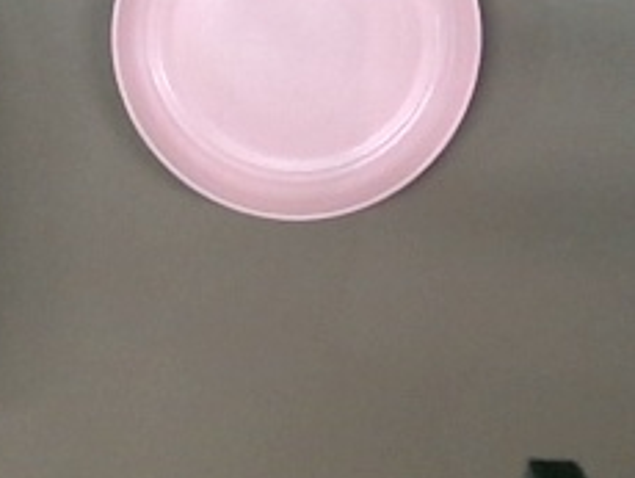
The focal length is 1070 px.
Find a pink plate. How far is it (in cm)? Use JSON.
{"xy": [296, 4], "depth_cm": 59.7}
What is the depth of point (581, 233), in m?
0.618
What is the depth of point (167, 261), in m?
0.631
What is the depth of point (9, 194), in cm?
62.6
